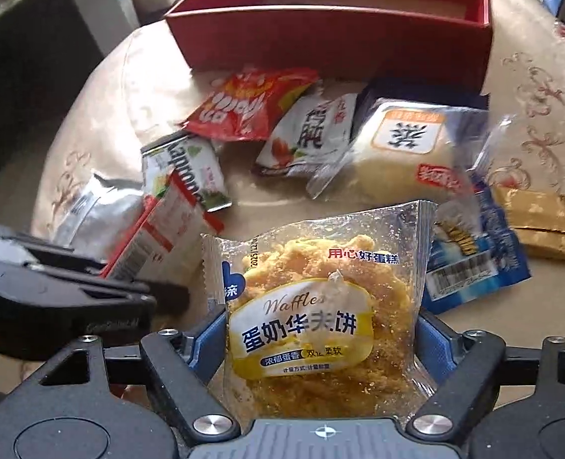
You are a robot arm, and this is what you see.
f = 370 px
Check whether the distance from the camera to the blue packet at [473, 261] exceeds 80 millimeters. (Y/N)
Y.
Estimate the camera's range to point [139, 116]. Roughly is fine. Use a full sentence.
The distance from the camera to point [139, 116] is 332 millimeters.
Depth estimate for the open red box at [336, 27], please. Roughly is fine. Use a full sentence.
The open red box at [336, 27] lies at roughly 246 millimeters from the camera.
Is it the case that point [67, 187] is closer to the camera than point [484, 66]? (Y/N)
N.
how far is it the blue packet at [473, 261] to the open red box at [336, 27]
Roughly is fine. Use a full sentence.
The distance from the blue packet at [473, 261] to the open red box at [336, 27] is 192 millimeters.
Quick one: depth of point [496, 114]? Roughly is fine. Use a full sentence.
In this image, the depth of point [496, 114] is roughly 240 millimeters.
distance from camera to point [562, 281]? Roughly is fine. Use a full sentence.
The estimated depth of point [562, 281] from the camera is 173 millimeters.
